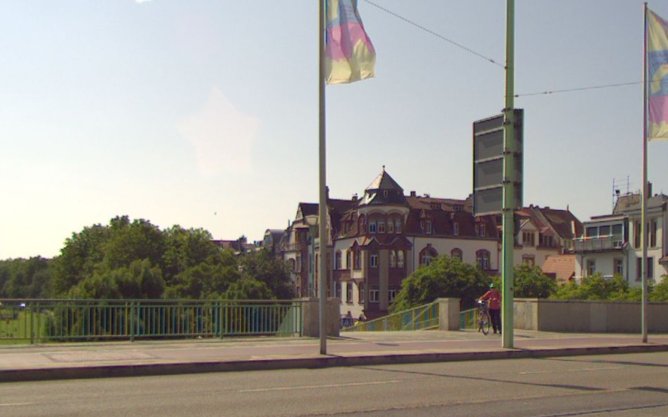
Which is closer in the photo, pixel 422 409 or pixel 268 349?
pixel 422 409

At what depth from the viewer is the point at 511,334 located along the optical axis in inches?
850

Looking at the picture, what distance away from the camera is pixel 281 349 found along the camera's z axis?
15795 mm

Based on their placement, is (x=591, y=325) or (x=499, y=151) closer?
(x=499, y=151)

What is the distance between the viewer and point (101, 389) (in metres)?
10.7

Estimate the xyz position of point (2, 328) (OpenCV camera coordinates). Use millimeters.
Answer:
(-7938, 2787, 17679)

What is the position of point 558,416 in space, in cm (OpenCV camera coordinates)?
(250, 223, 802)

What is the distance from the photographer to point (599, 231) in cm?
6331

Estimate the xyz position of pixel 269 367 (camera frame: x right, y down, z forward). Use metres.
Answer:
(-1.26, 2.99, 14.26)

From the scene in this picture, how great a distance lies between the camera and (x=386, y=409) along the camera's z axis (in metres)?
8.30

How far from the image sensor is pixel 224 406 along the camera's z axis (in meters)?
9.07

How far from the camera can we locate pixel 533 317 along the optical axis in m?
25.9

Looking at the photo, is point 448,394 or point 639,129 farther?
point 639,129

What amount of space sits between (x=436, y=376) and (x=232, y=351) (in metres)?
4.90

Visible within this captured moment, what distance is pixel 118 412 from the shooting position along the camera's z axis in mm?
8738

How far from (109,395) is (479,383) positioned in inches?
219

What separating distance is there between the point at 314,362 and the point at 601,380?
19.6 feet

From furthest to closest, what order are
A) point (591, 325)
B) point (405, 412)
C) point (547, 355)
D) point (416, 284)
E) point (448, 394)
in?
point (416, 284) > point (591, 325) > point (547, 355) > point (448, 394) > point (405, 412)

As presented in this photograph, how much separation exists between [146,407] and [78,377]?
4.05 meters

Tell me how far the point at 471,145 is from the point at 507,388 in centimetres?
1141

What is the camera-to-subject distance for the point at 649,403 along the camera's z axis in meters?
9.02

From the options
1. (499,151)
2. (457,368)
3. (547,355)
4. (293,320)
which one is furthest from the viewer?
(293,320)

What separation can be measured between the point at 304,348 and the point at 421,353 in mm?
2895
